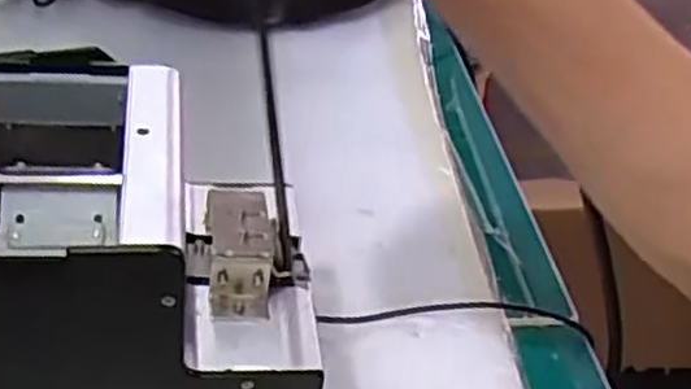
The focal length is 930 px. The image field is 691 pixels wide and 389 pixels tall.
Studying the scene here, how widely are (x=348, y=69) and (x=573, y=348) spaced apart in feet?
0.883

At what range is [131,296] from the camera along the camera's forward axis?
0.327 meters

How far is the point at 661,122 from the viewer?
33.0 centimetres

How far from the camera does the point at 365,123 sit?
627 mm

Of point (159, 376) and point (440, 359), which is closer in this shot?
point (159, 376)

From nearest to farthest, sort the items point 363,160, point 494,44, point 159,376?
point 494,44 < point 159,376 < point 363,160

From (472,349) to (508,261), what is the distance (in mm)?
89

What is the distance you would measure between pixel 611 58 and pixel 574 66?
0.053 feet

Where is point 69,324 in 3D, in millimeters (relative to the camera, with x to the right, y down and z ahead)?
(-100, 47, 333)

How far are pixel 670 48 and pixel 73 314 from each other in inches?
9.17

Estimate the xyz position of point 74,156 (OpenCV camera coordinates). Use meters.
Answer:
(-0.123, -0.017, 0.422)

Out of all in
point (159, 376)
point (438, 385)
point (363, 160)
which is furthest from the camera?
point (363, 160)

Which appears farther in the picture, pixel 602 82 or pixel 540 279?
pixel 540 279

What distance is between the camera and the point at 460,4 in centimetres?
30.9

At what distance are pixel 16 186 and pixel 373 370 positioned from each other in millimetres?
199

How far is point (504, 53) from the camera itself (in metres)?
0.314

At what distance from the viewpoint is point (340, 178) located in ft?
1.895

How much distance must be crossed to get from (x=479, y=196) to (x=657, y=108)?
274 millimetres

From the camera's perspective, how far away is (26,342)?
1.104 feet

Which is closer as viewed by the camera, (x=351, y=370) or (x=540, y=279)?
(x=351, y=370)

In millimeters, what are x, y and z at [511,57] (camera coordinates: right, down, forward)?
(55, -45, 313)

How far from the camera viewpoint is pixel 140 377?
35.5cm

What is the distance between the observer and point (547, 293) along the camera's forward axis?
536 mm
